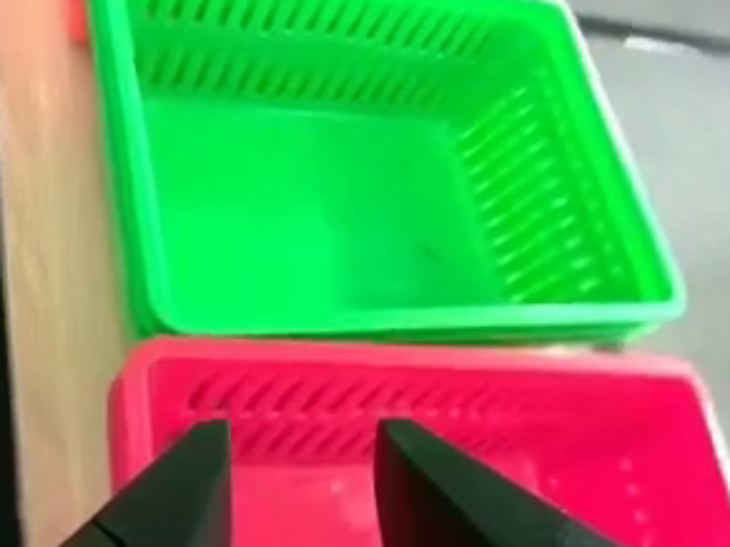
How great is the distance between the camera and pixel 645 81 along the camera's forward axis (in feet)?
7.34

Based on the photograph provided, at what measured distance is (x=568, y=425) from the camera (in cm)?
22.8

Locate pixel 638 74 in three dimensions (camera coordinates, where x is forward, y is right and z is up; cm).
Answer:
(223.0, 68.1, 50.3)

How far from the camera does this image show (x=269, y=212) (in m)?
0.26

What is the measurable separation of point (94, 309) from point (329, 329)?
0.08m

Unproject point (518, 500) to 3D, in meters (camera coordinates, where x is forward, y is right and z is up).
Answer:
(0.081, 0.015, -0.022)

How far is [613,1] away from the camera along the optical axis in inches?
85.80

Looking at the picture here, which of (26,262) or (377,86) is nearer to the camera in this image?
(26,262)

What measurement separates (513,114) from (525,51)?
0.02 meters

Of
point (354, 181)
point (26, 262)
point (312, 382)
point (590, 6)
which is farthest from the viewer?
point (590, 6)

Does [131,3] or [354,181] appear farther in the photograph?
[354,181]

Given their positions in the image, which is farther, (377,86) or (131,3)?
(377,86)

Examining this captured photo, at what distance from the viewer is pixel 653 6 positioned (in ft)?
7.41

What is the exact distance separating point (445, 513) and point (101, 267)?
17.1 cm

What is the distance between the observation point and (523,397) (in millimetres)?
209

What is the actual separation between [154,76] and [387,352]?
0.405 ft

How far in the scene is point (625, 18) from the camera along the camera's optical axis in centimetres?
218.3

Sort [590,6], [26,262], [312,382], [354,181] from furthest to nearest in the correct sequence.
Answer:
[590,6], [354,181], [26,262], [312,382]

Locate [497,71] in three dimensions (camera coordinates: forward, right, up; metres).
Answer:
(0.282, 0.042, 0.066)

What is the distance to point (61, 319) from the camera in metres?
0.22

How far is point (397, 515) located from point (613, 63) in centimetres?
225.2

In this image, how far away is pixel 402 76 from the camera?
10.99 inches

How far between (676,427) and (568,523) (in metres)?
0.17
